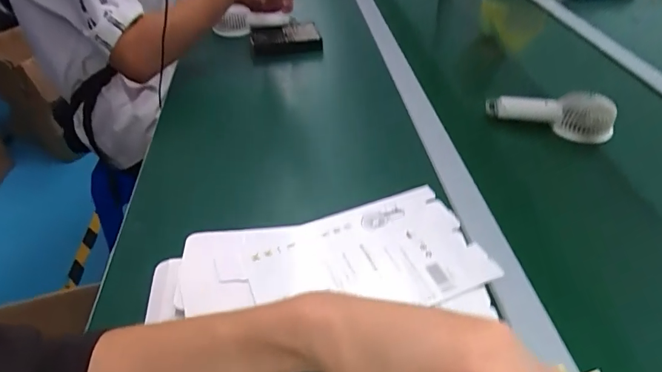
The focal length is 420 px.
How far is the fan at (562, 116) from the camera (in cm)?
61.9
